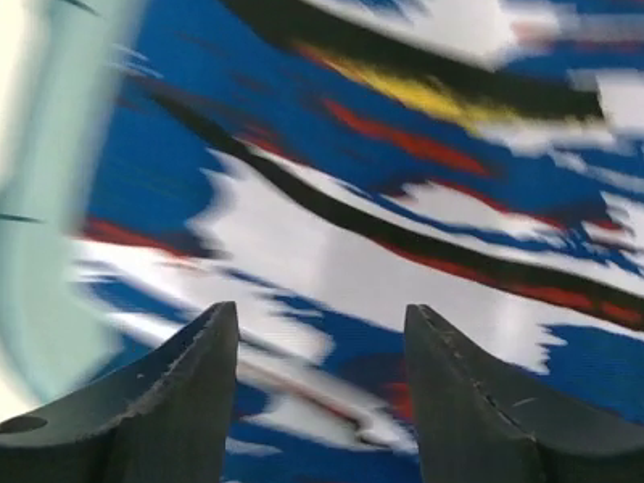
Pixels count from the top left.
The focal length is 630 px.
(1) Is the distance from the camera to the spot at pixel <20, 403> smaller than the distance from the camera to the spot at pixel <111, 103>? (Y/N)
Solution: N
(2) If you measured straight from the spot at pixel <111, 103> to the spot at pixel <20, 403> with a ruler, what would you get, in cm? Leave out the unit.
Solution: 21.7
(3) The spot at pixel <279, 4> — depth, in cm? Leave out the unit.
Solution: 24.0
